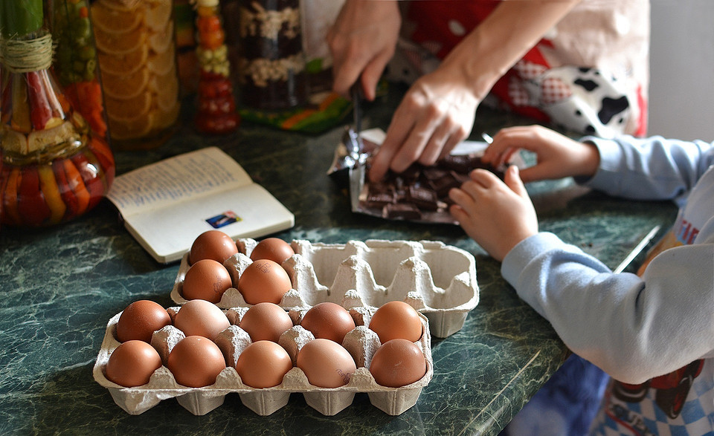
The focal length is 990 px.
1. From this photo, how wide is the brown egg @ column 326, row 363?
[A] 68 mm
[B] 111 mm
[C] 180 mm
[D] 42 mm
D
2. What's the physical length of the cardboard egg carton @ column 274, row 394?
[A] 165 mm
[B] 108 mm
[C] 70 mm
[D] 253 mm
D
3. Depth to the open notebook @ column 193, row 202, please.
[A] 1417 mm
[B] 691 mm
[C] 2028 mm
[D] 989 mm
D
